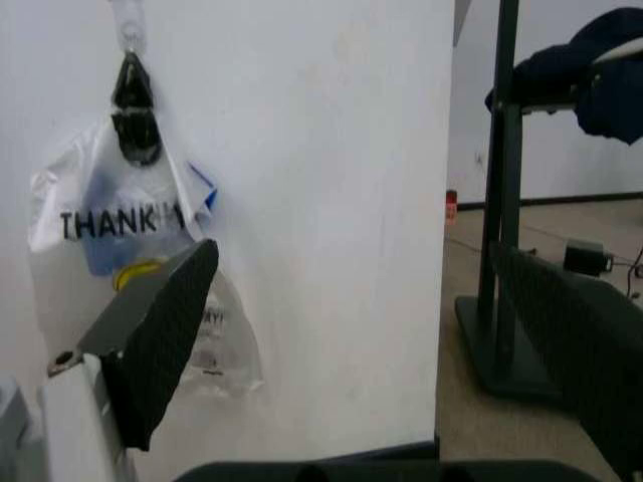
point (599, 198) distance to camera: 277.1 cm
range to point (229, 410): 60.0 cm
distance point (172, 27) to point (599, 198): 349.5 cm
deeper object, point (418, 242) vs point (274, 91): Point (418, 242)
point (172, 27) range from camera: 47.4 cm
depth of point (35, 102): 46.8 cm
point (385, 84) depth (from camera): 53.1 cm
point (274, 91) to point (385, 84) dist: 18.0 cm
